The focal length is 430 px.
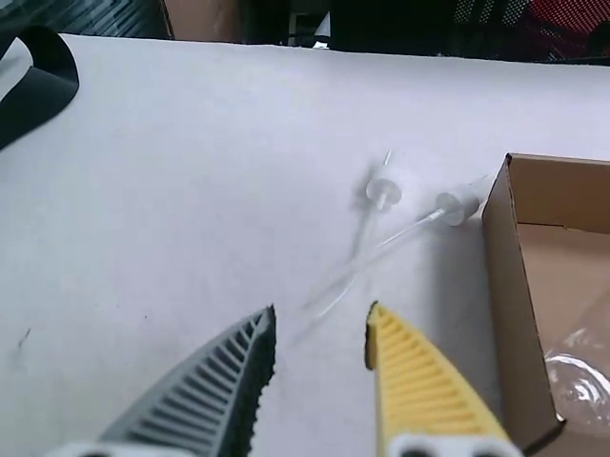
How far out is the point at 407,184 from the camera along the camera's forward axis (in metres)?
0.281

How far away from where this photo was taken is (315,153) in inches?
11.69

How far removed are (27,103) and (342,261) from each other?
0.824ft

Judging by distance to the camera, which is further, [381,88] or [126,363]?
[381,88]

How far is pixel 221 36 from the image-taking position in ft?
2.591

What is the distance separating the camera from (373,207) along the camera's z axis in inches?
10.59

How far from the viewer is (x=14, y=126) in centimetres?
30.4

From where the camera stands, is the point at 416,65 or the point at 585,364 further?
the point at 416,65

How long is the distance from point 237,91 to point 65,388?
9.14 inches

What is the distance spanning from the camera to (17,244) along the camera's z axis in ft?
0.810

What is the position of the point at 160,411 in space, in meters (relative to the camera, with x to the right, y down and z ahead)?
(-0.028, 0.039, 0.092)

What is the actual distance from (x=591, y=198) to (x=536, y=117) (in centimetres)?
10.6

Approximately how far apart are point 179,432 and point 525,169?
21.6cm

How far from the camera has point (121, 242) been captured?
0.249m

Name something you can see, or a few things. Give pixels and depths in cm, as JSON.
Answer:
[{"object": "white table", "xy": [171, 209], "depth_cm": 26.5}, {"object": "black strap", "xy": [57, 87], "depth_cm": 32.7}]

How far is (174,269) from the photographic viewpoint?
0.786ft

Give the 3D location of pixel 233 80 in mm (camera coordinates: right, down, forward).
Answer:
(-48, -114, 344)
